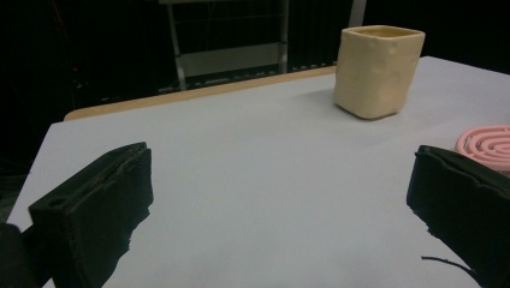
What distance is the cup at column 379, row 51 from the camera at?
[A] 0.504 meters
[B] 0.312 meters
B
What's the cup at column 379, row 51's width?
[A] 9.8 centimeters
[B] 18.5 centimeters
A
